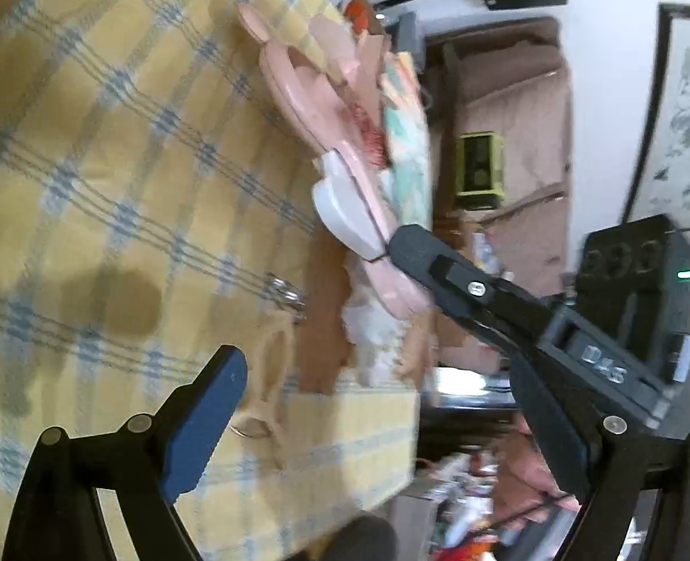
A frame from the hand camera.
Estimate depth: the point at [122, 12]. Roughly 9.5 centimetres.
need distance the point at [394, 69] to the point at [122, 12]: Roughly 22.4 centimetres.
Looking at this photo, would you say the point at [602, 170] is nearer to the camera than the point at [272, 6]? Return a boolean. False
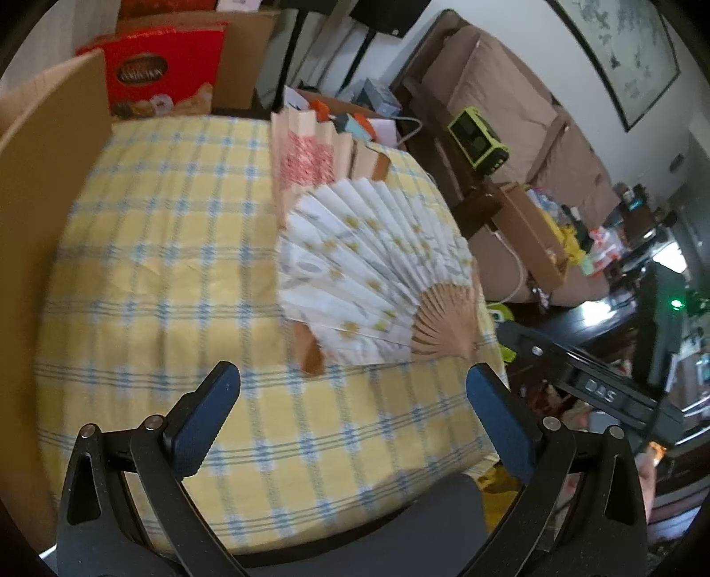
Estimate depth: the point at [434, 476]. Roughly 16.8 centimetres.
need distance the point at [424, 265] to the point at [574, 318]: Roughly 222.2 centimetres.
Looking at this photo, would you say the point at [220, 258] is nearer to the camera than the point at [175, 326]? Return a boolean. False
